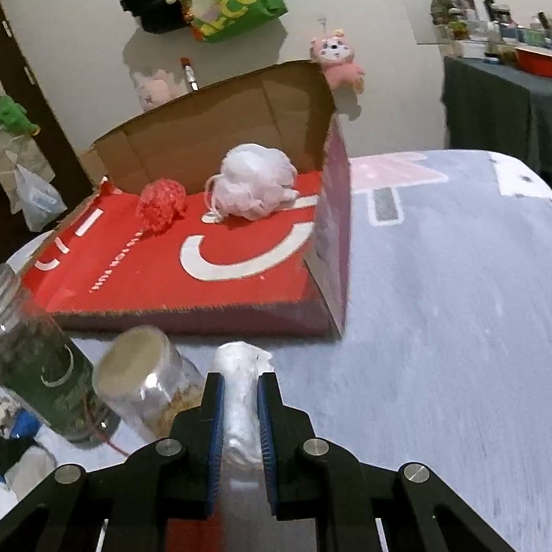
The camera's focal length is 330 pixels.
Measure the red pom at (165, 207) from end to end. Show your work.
Real size ≈ 5.6 cm
Edges: (139, 198), (182, 214)
Apparent size = √((182 - 139)² + (214 - 198)²) = 46 px
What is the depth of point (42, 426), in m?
0.226
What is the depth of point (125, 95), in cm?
125.5
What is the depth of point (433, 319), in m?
0.174
